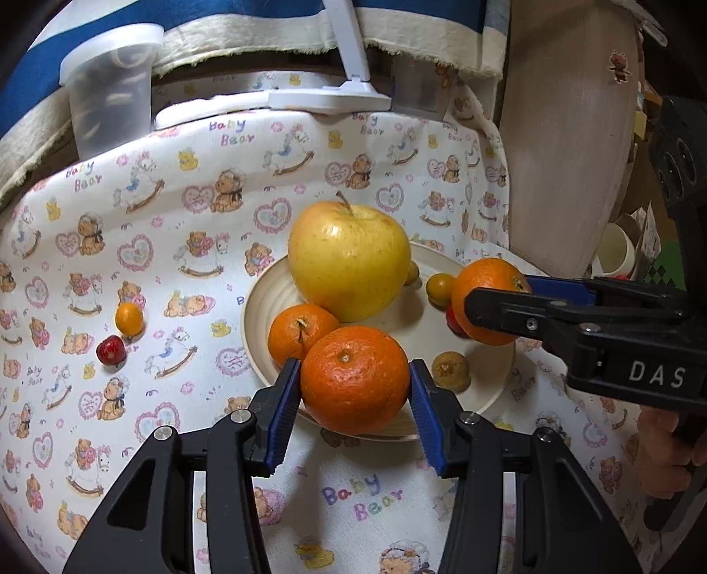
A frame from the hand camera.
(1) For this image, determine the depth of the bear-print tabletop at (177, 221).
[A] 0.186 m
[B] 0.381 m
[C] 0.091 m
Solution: [A] 0.186 m
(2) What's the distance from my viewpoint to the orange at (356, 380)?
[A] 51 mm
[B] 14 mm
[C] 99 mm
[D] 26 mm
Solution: [C] 99 mm
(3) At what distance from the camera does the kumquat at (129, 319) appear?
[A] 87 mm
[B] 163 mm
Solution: [B] 163 mm
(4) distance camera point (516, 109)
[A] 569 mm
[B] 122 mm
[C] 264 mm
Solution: [C] 264 mm
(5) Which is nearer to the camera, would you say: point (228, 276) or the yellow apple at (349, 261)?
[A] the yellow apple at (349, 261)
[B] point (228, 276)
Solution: [A] the yellow apple at (349, 261)
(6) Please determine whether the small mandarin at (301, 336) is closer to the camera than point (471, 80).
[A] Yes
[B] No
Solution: [A] Yes
